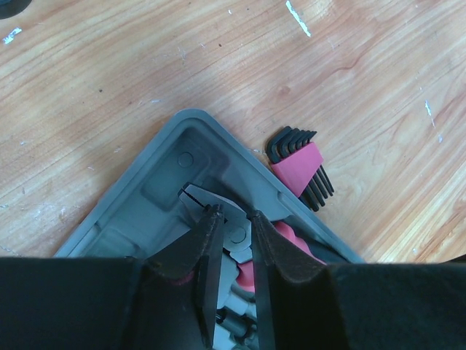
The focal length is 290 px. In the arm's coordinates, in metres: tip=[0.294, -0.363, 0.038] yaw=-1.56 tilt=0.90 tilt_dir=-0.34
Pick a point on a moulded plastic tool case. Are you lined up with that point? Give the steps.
Moulded plastic tool case: pixel (140, 216)
Going straight down, the gripper lands at: (233, 212)
Error right in the image ≈ -0.047 m
Error up in the image ≈ -0.002 m
Image right, in the arm's axes = (cos(yaw), sin(yaw)) = (cos(-1.56), sin(-1.56)) = (0.011, -1.000)
Image up, in the arm's axes = (-sin(yaw), cos(yaw)) = (1.000, 0.011)
Move = error right × image right + error up × image up = -0.047 × (0.011, -1.000) + (-0.002) × (1.000, 0.011) = (-0.003, 0.047) m
Goal = tip + move = (0.294, -0.363) + (-0.003, 0.047) = (0.291, -0.316) m
Length of the move = √((-0.003)² + 0.047²) = 0.047 m
Lined up (within 0.02 m)? 0.047 ≥ 0.02, so no
